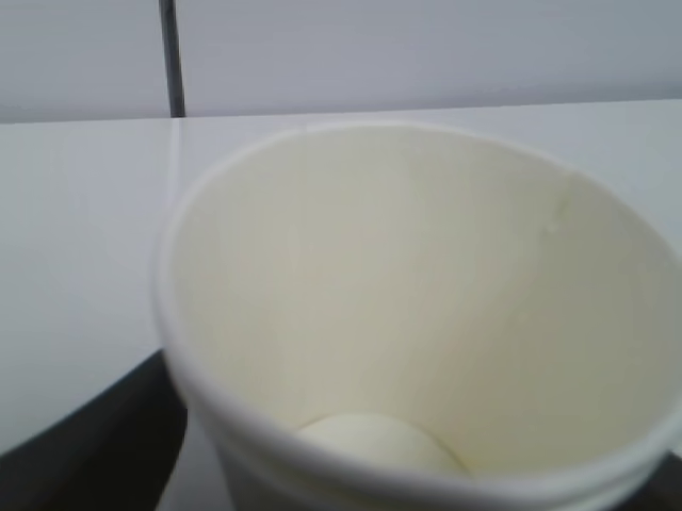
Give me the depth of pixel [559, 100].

38.3cm

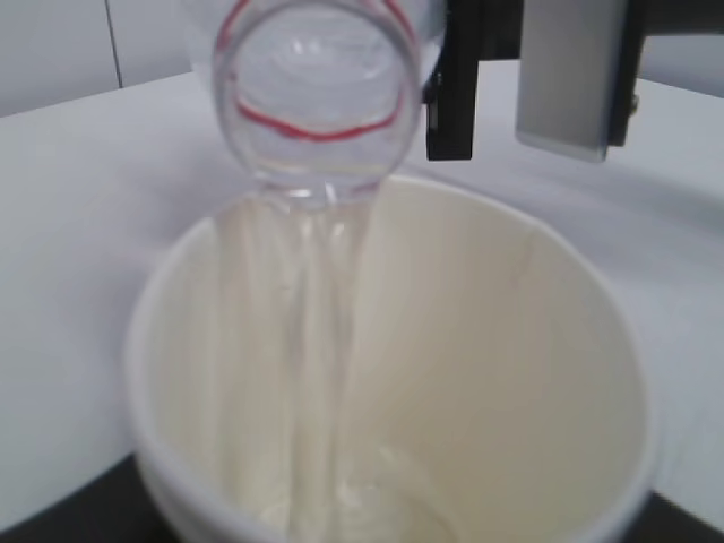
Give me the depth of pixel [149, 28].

42.7cm

